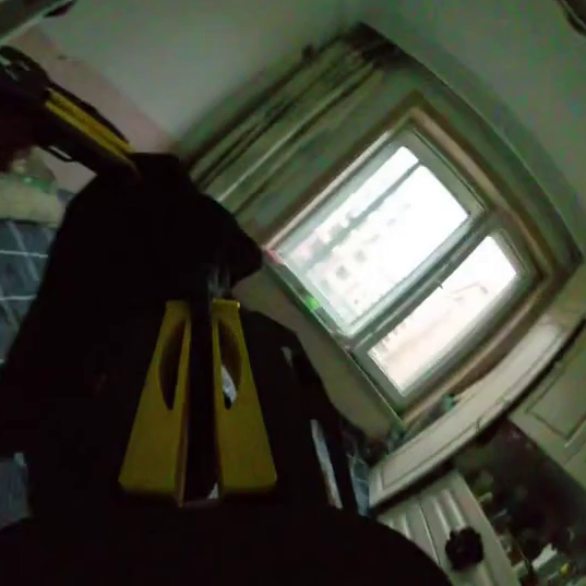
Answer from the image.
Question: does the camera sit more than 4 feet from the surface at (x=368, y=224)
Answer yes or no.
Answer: yes

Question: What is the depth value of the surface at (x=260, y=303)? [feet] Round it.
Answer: The camera is 7 feet from the surface at (x=260, y=303).

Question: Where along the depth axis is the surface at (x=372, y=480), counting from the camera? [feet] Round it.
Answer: 6 feet, roughly.

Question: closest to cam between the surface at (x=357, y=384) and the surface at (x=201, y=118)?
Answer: The surface at (x=201, y=118) is closer.

